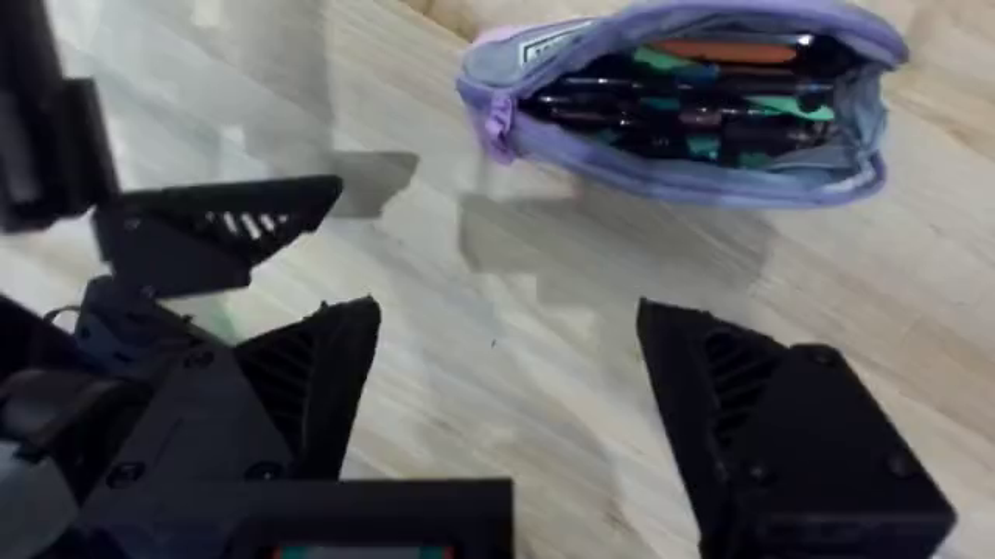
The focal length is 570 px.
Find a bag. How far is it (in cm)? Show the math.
Location: (708, 174)
Edges: (465, 104), (882, 104)
Size in pixels = 882 - 465 = 417 px
Actual size ≈ 20.7 cm
Distance from the camera = focal length × actual size / size in pixels = 570 × 20.7 / 417 = 28.3 cm
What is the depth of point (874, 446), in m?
0.12
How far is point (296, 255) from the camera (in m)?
0.41
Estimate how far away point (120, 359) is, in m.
0.44
